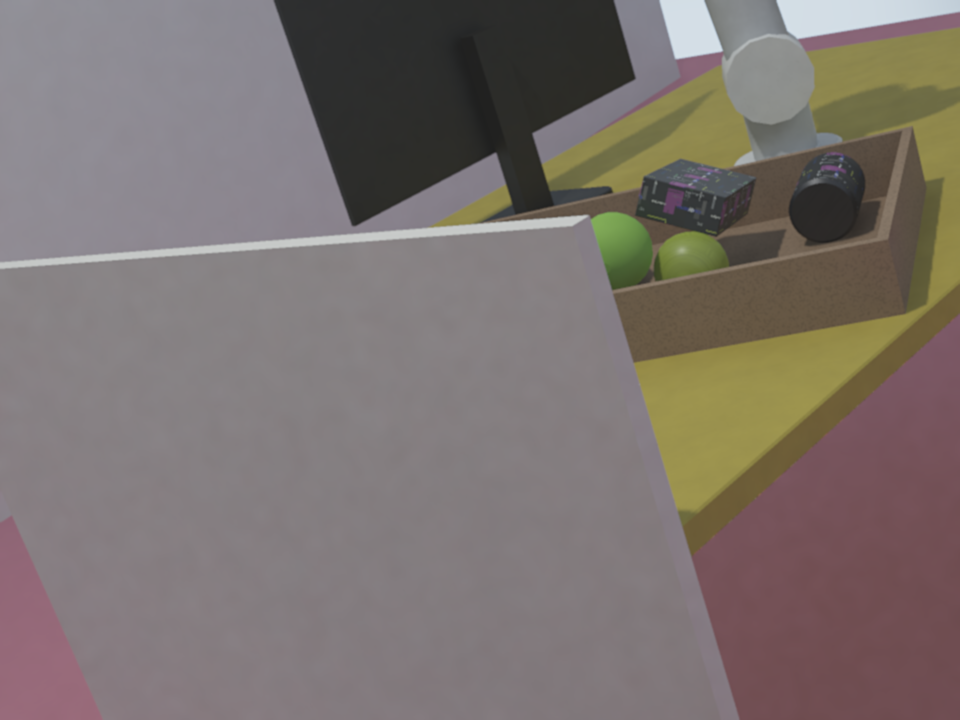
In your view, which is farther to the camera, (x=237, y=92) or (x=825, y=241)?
(x=237, y=92)

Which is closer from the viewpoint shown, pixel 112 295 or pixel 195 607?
pixel 112 295

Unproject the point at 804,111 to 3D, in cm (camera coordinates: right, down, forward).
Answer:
(41.0, -31.4, 196.0)

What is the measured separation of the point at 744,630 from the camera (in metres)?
2.342

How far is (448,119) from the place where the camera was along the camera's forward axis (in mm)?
2107

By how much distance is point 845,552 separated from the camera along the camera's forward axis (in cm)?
246.7

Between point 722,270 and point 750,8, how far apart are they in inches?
21.89

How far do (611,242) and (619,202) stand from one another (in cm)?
32.8

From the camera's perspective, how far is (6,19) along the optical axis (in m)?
4.023

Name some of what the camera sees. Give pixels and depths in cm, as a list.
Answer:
- monitor (449, 89): 210.8 cm
- can (827, 198): 167.7 cm

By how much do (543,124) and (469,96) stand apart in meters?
0.148

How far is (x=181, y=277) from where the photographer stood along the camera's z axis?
1.431m

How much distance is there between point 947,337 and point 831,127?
1.097 meters

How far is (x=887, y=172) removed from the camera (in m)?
1.785

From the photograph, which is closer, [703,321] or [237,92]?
[703,321]

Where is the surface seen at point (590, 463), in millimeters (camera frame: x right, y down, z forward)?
(83, 78, 1170)

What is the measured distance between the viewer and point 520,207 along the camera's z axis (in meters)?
2.183

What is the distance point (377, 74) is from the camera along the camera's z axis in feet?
6.627
